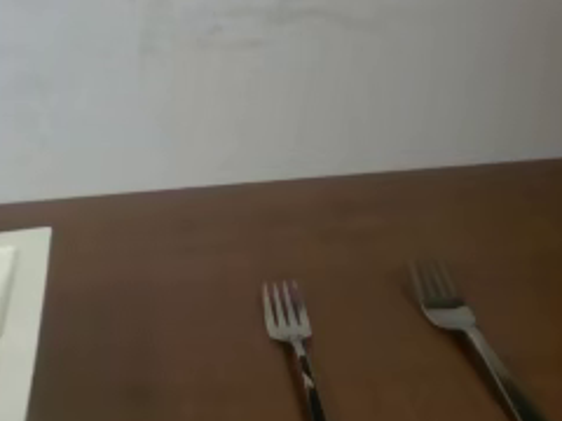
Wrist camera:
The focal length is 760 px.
Need depth of the point at x=343, y=181 from the camera. (Unit: m)
0.638 meters

So how far away from us is the point at x=434, y=244 in this picture (m)?
0.535 meters

What's the camera's distance to the point at x=392, y=377 (m)?
0.401 meters

